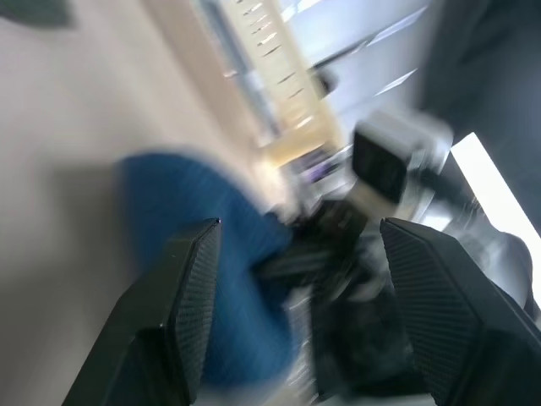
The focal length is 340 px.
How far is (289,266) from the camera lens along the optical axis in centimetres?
16.8

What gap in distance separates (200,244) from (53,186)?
0.055 m

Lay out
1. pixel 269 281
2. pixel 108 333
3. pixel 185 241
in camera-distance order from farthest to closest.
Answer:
pixel 269 281
pixel 185 241
pixel 108 333

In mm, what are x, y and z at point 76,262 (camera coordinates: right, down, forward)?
(-55, 16, 94)

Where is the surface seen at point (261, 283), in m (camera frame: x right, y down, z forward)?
(-0.004, 0.037, 0.157)

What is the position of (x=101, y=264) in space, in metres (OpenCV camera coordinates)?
(-0.052, 0.018, 0.101)

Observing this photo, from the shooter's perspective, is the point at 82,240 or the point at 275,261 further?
the point at 275,261

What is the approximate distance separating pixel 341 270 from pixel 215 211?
3.59 inches

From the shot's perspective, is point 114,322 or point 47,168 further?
point 47,168

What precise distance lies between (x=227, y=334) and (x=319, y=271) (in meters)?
0.086

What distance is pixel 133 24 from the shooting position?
24.3 cm

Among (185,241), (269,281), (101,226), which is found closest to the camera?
(185,241)

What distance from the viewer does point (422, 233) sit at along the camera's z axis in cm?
8.2

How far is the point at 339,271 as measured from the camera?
0.185 metres

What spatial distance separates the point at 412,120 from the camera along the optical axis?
175 millimetres

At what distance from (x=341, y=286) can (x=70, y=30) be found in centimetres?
18.8

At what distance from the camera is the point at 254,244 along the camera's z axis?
0.510 ft

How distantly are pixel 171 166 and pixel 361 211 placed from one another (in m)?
0.119

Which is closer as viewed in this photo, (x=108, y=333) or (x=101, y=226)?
(x=108, y=333)

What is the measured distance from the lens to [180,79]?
30.1cm

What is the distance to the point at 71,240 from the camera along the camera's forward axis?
0.316ft

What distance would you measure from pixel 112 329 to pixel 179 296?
0.013 meters

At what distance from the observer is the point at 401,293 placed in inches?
3.52
